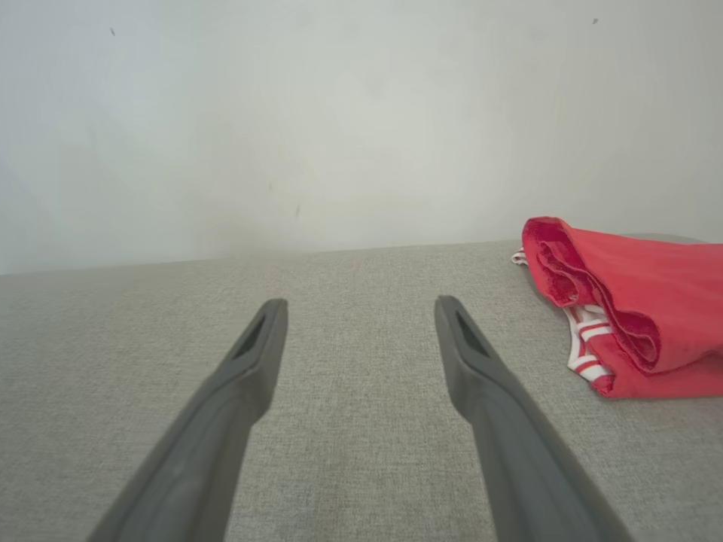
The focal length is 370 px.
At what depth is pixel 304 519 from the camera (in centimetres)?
15.0

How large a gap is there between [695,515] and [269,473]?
0.184m

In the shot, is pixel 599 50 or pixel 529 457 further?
pixel 599 50

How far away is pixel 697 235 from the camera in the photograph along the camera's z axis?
0.501 m

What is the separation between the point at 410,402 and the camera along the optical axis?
0.197m

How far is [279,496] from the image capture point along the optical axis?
0.523ft

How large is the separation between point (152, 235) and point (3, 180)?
0.758 feet

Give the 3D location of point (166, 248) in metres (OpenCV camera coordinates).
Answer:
(-0.302, -0.036, 0.587)

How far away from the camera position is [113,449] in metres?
0.187

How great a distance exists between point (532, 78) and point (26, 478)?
22.29 inches

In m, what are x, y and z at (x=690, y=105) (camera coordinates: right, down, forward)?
(0.401, -0.204, 0.436)

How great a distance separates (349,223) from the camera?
1.782ft

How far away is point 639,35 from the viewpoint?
41.4 centimetres

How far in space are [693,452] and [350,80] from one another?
0.471 meters

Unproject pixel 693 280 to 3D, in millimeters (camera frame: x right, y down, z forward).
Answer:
(210, 5, 221)

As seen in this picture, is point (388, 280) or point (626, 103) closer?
point (388, 280)

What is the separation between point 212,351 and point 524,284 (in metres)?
0.238

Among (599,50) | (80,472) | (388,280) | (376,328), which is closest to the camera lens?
(80,472)

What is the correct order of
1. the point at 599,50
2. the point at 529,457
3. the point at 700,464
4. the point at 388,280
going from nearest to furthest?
the point at 529,457 < the point at 700,464 < the point at 388,280 < the point at 599,50

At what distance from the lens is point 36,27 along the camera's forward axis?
0.466 m

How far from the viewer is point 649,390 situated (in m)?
0.178

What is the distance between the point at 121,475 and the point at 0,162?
2.002 ft

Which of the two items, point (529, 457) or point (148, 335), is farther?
point (148, 335)
